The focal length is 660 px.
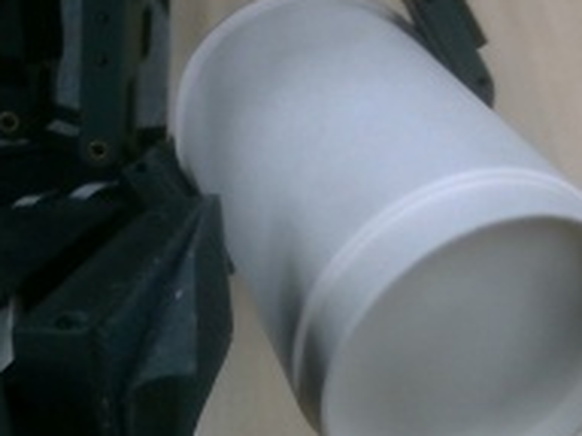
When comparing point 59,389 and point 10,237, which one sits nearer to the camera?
point 59,389

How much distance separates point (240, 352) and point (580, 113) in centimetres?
15.9

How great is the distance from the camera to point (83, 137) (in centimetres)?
17.7

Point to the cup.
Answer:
[410,307]

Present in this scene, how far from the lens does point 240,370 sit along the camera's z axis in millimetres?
217

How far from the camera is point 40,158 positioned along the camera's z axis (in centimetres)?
44.9

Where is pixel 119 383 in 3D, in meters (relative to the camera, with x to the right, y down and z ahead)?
(-0.016, 0.016, 0.069)

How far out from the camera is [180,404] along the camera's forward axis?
0.251 feet

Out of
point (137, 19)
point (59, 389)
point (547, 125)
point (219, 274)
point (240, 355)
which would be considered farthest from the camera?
point (547, 125)

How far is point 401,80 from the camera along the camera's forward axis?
0.433ft

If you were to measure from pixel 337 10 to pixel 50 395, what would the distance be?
11.9 cm

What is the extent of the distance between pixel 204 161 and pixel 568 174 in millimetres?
147

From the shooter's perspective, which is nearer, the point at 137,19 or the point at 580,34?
the point at 137,19

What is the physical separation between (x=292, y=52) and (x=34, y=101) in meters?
0.068

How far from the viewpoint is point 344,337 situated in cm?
10.2

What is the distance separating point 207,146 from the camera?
16.0 centimetres

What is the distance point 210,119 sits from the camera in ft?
0.531

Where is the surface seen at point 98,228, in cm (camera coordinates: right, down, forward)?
(-9.4, 0.5, 35.3)
